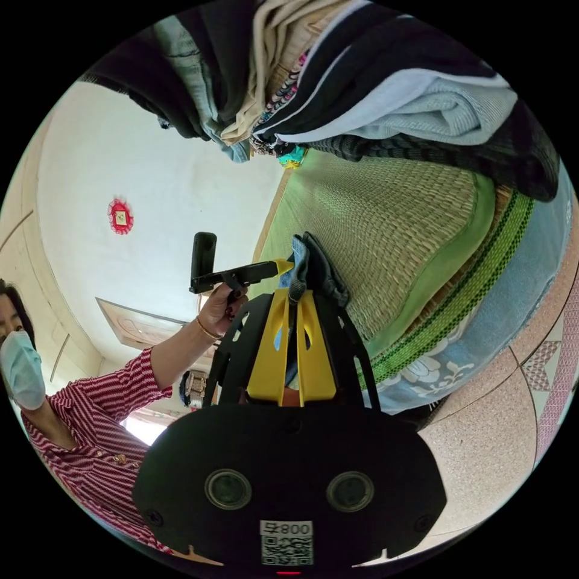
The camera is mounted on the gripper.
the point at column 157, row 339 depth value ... 2.3 m
